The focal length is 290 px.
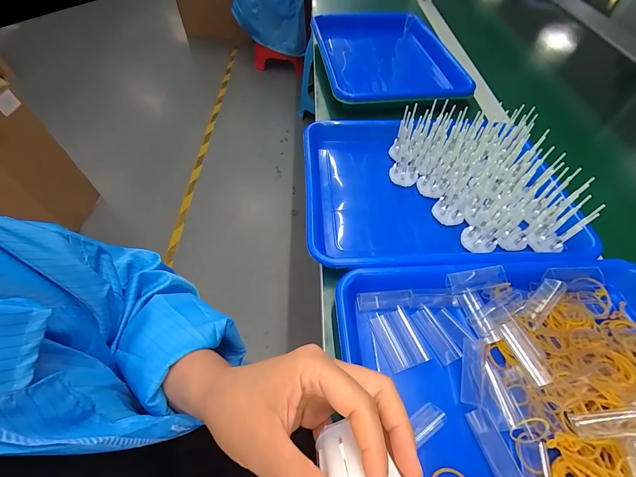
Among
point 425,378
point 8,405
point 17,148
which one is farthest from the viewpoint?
point 17,148

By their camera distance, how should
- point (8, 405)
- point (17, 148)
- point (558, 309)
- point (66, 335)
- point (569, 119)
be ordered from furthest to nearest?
point (569, 119)
point (17, 148)
point (558, 309)
point (66, 335)
point (8, 405)

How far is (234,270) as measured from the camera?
2.161 meters

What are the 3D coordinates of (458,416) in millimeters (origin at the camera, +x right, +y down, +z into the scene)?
(120, 153, 252)

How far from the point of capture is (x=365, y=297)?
0.977ft

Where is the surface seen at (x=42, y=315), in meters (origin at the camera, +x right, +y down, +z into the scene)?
(-0.146, 0.041, 0.156)

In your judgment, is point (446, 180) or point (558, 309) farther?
point (446, 180)

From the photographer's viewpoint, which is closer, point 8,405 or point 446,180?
point 8,405

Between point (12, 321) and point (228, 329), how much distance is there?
0.158m

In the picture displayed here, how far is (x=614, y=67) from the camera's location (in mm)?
1424

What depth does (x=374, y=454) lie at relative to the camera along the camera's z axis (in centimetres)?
14.6

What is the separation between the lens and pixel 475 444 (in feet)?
0.789

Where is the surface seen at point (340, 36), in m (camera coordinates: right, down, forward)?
(0.051, -0.465, 0.675)

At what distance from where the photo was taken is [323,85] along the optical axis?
21.40 inches

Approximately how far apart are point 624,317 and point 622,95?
1392 mm

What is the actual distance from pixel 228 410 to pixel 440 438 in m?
0.182

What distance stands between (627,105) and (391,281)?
62.12 inches

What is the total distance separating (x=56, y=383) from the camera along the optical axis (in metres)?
0.162

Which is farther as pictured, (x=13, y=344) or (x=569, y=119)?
(x=569, y=119)

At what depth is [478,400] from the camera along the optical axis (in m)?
0.255

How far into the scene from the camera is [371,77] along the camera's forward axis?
0.854m

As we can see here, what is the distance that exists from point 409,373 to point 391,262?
0.346ft

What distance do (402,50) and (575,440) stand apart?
2.695ft
